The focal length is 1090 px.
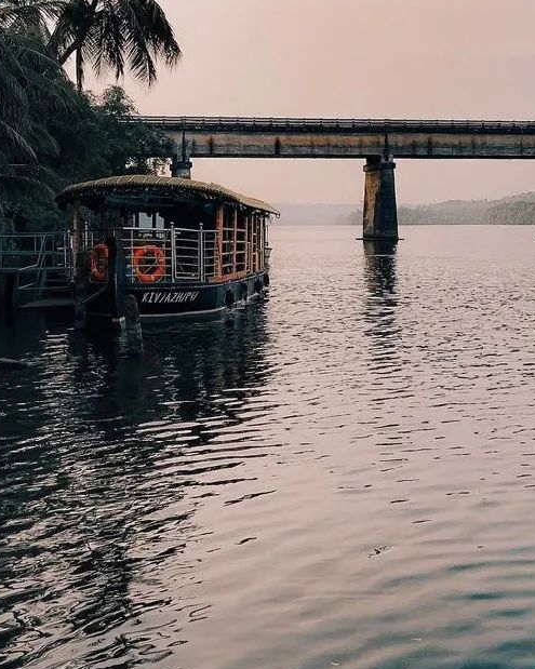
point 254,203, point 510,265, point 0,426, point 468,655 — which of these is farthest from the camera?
point 510,265

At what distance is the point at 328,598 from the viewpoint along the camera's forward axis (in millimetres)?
9428

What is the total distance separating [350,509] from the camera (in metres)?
12.3

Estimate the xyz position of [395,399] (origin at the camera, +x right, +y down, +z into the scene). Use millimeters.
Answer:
(2312, 1160, 19762)

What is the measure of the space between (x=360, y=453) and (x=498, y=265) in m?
58.7

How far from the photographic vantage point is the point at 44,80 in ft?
128

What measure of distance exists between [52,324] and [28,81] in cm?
799

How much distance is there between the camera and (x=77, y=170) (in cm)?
4862

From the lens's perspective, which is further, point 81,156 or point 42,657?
point 81,156

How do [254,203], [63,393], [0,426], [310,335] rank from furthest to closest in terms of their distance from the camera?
[254,203], [310,335], [63,393], [0,426]

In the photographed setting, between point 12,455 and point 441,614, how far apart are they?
805 cm

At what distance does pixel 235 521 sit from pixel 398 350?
51.1 feet

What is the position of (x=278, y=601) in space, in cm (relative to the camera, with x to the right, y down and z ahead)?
(10, 222, 936)

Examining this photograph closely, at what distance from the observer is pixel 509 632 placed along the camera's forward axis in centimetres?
850

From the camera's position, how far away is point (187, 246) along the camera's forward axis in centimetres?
3470

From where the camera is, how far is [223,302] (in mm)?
35422

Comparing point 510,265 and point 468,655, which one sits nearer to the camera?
point 468,655

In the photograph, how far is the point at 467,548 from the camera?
10.7 metres

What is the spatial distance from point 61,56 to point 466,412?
34.0 m

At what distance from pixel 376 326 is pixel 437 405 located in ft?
45.8

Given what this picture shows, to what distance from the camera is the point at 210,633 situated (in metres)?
8.63

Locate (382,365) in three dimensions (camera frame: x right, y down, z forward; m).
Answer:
(2.55, 0.68, 24.25)

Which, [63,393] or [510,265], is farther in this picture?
[510,265]
